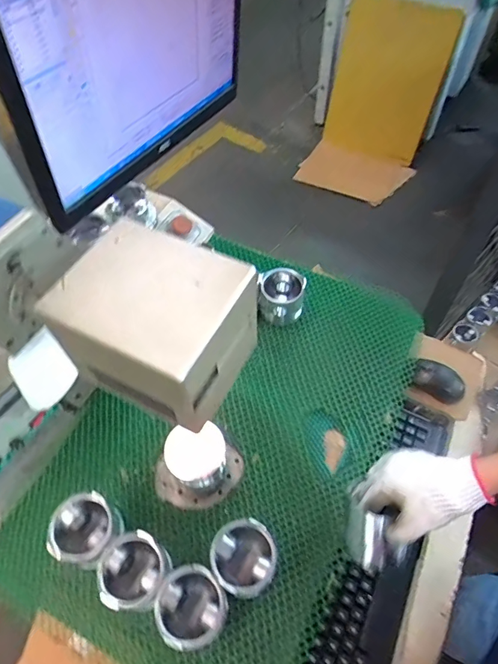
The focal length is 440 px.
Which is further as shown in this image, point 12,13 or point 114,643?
point 114,643

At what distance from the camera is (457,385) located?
0.79m

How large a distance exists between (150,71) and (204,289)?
44.8 centimetres

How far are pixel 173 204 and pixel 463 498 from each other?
0.71 meters

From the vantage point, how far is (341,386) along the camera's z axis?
28.48 inches

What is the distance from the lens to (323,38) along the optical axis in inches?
83.81

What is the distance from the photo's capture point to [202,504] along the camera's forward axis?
0.62 m

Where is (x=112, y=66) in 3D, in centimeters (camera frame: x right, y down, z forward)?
(-16.3, -31.7, 52.8)

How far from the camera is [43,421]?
28.49 inches

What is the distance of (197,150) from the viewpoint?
2.47m

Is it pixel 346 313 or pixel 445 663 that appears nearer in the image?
pixel 445 663

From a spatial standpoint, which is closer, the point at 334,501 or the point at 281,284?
the point at 334,501

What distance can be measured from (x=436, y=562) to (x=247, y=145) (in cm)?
249.0

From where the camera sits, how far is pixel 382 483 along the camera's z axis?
0.48 m

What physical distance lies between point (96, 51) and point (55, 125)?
0.10 meters

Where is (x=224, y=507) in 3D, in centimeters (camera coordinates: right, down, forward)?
(-3.5, 24.3, 61.2)

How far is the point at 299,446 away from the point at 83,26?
0.58 metres

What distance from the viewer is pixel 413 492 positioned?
46.4cm

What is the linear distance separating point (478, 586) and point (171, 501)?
451 millimetres

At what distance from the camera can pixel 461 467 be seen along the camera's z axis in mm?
474

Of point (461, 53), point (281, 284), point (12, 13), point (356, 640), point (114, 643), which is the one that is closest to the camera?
point (12, 13)

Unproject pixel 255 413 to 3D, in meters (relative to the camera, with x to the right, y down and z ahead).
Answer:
(0.011, 0.127, 0.688)

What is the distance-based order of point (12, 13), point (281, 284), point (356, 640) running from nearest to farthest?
1. point (12, 13)
2. point (356, 640)
3. point (281, 284)
